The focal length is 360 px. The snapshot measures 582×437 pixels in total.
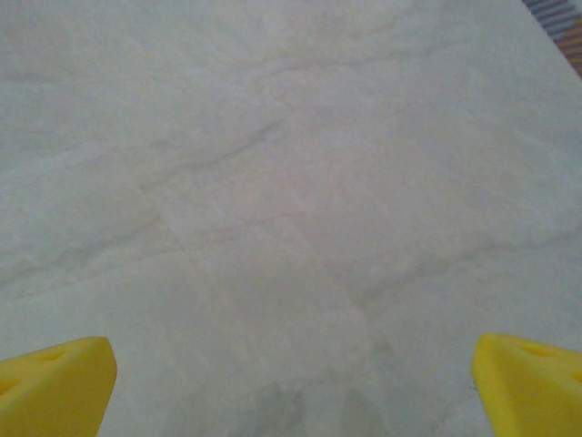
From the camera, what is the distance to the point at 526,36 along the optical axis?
0.987ft

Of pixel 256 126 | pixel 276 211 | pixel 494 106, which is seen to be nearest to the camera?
pixel 276 211

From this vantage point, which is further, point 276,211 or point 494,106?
point 494,106

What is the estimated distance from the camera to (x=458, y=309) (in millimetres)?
184

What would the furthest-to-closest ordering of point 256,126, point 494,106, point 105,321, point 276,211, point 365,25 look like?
1. point 365,25
2. point 494,106
3. point 256,126
4. point 276,211
5. point 105,321

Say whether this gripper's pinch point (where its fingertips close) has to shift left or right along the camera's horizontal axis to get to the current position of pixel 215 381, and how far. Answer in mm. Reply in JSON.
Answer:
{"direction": "left", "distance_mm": 34}

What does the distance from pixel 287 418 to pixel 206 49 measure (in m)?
0.253

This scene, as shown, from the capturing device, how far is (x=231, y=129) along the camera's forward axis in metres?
0.234

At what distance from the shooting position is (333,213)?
20.8cm

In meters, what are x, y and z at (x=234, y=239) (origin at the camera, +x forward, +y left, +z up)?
(0.197, 0.029, -0.011)

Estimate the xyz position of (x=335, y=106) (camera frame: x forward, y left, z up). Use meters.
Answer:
(0.249, -0.034, 0.079)

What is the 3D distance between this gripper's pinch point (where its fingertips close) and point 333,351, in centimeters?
8.6

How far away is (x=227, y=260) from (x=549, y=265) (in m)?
0.179

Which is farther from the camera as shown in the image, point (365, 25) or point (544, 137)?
point (365, 25)

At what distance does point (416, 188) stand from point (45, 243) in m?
0.214

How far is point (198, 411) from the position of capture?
0.156 m

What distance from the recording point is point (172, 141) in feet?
0.745

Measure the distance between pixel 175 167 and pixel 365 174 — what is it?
0.117 meters

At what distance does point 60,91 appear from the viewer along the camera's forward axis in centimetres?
24.3

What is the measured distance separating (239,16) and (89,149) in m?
0.166

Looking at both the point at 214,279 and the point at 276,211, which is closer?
the point at 214,279

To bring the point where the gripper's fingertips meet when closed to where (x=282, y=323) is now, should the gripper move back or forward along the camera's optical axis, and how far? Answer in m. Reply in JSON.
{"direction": "forward", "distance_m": 0.084}

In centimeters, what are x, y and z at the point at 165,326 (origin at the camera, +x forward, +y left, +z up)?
(17.3, 5.9, -5.2)

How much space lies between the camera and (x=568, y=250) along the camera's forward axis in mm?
204

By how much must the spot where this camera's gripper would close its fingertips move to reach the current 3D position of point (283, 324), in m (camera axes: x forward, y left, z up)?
(0.083, 0.003, -0.017)

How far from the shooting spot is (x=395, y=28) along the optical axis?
0.972 feet

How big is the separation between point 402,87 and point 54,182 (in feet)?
0.789
